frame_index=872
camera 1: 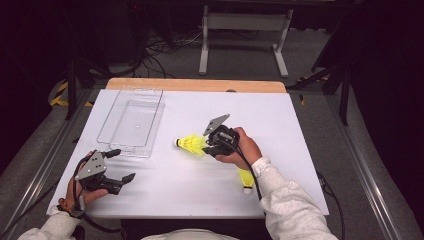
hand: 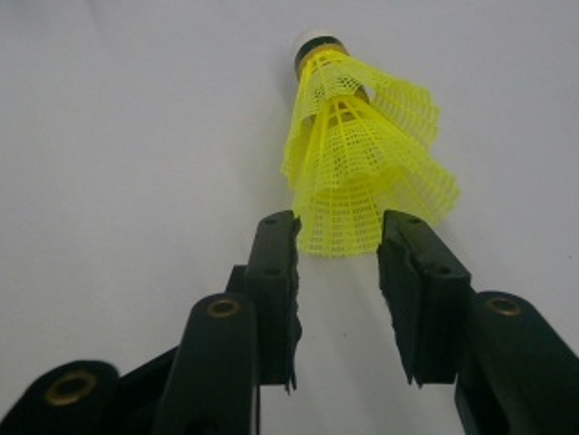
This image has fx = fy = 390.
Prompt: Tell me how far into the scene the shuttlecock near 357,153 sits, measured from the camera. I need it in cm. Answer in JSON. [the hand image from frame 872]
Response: {"answer_cm": 13.9}

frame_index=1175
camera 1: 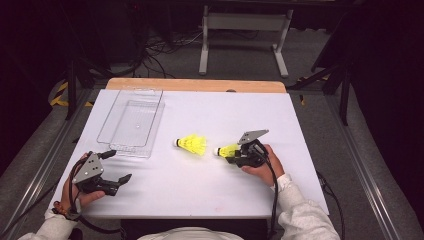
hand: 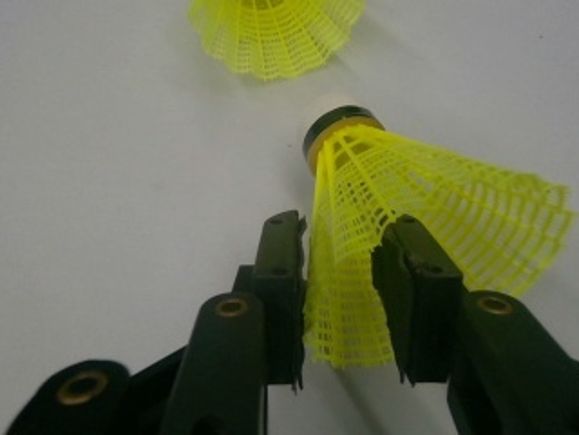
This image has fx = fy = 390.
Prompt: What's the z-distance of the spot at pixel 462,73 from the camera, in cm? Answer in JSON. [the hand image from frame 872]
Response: {"answer_cm": 21.1}

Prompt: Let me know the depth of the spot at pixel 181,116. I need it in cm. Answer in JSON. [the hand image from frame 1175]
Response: {"answer_cm": 16.1}

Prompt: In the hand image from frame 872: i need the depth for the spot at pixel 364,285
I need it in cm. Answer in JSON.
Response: {"answer_cm": 17.1}

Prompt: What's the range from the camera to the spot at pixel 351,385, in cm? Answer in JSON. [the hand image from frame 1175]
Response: {"answer_cm": 10.6}

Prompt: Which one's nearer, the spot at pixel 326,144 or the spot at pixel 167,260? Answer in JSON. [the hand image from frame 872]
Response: {"answer": "spot at pixel 326,144"}

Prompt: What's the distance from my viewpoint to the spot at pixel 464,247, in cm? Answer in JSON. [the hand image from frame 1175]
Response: {"answer_cm": 10.1}

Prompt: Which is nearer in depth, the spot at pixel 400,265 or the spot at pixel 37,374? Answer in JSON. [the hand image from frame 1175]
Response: {"answer": "spot at pixel 400,265"}

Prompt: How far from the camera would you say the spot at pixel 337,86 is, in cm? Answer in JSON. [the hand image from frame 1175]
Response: {"answer_cm": 15.9}

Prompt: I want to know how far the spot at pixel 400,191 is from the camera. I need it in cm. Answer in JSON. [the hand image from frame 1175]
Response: {"answer_cm": 10.6}

